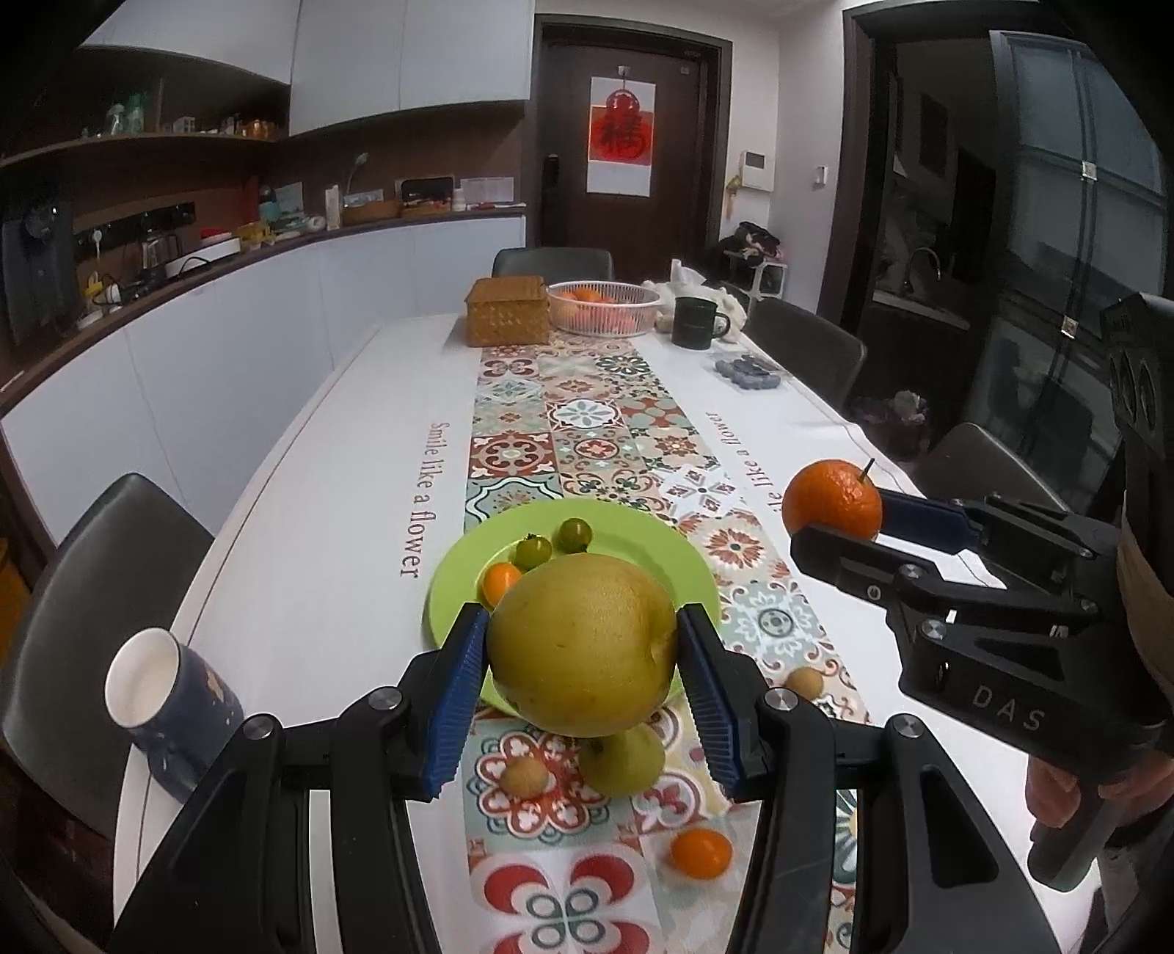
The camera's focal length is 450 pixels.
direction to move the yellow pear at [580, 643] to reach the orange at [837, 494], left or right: right
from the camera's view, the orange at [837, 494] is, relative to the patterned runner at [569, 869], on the right.
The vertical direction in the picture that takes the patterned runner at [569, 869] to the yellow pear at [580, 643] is up.
